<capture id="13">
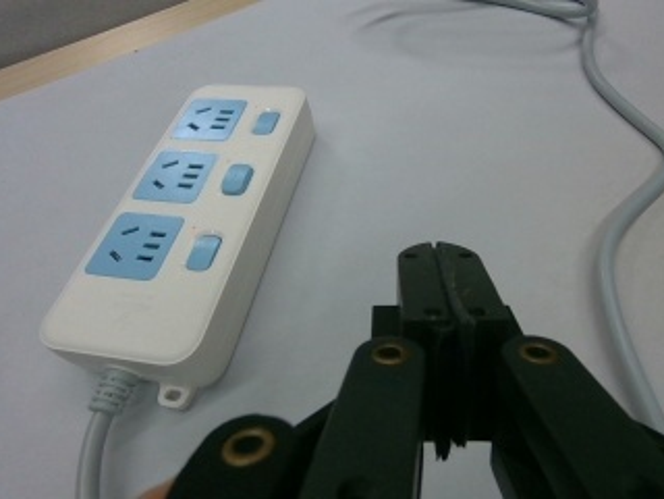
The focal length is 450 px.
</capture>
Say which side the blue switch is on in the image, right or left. left
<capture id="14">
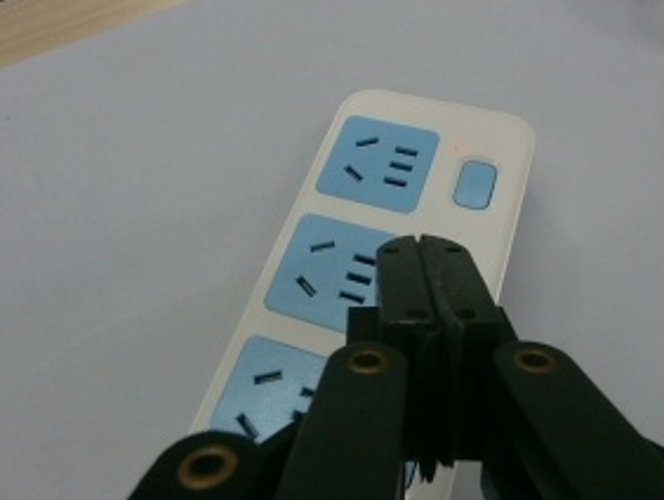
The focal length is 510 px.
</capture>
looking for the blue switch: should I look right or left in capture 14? right
